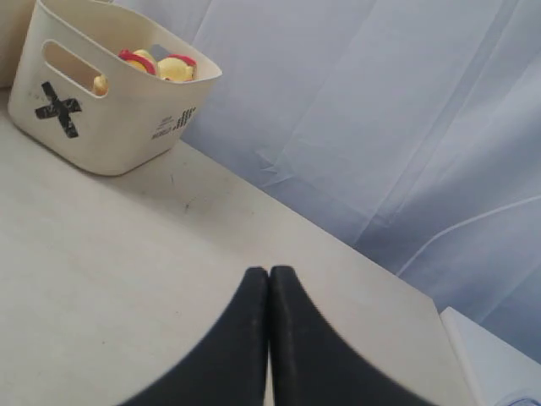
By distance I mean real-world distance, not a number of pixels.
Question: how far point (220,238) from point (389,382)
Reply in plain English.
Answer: Point (220,238) and point (389,382) are 45.8 cm apart.

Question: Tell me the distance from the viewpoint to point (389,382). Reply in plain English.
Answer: The distance from the camera to point (389,382) is 6.4 cm.

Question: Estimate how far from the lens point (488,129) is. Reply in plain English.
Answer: Point (488,129) lies at roughly 71.9 cm from the camera.

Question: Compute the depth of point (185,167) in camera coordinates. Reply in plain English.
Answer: Looking through the camera, point (185,167) is about 61.7 cm away.

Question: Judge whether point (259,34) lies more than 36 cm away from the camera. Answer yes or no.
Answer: yes

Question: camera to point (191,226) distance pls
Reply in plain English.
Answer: Relative to the camera, point (191,226) sits at a depth of 50.2 cm.

